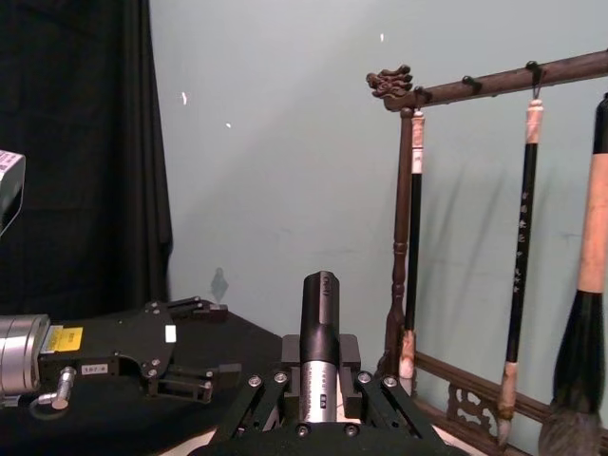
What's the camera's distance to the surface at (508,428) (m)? 0.278 m
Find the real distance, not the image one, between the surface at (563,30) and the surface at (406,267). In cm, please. 25.8 cm
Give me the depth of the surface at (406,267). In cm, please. 38.0 cm
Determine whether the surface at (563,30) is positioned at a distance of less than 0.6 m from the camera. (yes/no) yes
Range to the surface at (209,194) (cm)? 81.0 cm
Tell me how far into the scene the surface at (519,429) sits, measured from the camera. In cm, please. 31.6 cm
